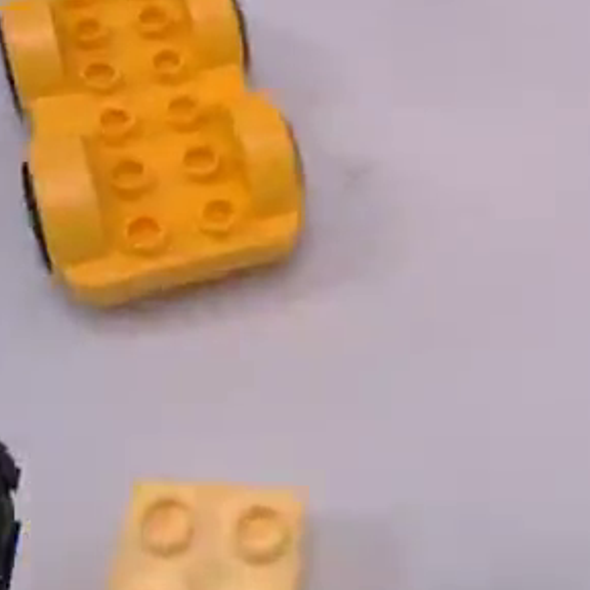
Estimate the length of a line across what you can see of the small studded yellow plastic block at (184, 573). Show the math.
Actual size ≈ 3.2 cm
Edges: (111, 573), (300, 573)
Apparent size = 300 - 111 = 189 px
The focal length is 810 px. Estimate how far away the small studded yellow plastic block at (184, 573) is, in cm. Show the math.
Depth = focal length * actual size / apparent size = 810 * 3.2 / 189 = 13.7 cm
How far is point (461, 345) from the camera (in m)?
0.195
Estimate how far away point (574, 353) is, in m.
0.198
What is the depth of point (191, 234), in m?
0.178
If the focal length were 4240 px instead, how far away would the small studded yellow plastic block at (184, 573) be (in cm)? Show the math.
Depth = focal length * actual size / apparent size = 4240 * 3.2 / 189 = 71.8 cm
